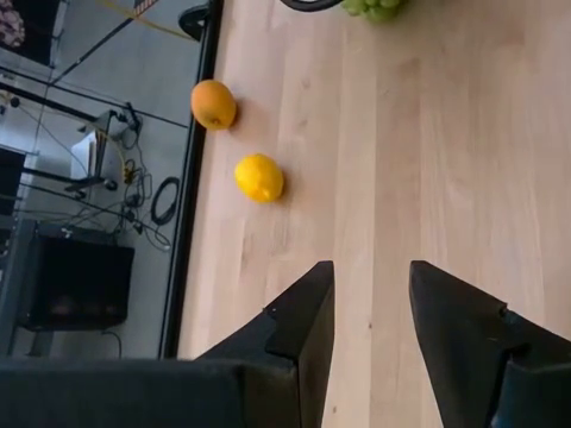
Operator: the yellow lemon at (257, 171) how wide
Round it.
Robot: Probably around 6 cm.
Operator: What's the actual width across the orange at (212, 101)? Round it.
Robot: Best guess: 6 cm.
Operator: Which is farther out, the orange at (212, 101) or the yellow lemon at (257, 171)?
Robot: The orange sits farther back.
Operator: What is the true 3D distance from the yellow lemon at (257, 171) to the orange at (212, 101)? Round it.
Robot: It comes to 15 cm.
